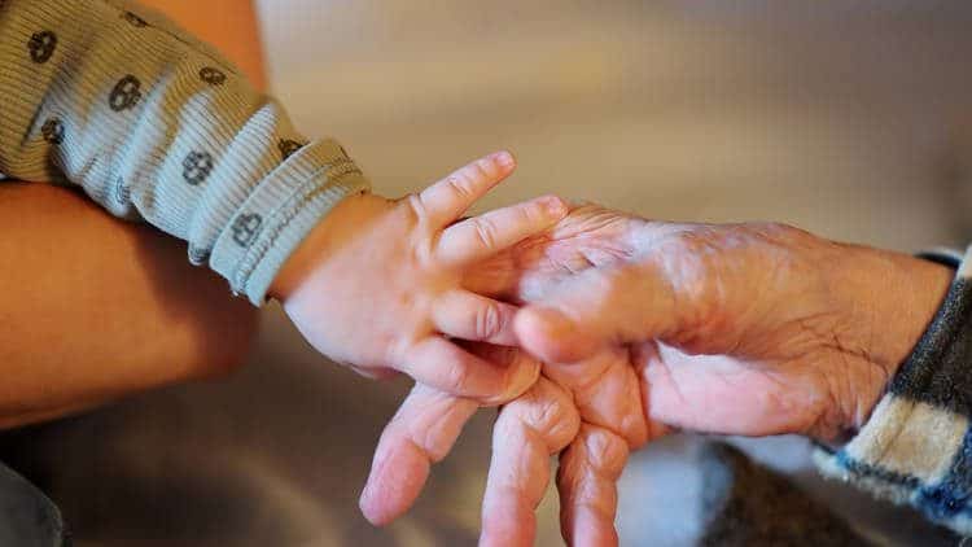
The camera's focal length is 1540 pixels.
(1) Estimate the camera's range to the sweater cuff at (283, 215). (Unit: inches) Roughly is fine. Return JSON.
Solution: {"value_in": 19}
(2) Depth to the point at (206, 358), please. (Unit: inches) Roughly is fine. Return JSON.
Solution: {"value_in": 23}
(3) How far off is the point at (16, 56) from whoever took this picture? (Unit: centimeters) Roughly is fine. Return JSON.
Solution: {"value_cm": 50}
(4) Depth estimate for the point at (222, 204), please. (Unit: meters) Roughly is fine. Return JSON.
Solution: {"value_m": 0.49}
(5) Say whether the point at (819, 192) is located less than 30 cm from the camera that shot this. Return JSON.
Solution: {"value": false}
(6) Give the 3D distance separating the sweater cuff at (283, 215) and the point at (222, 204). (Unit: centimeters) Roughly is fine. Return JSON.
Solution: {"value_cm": 2}
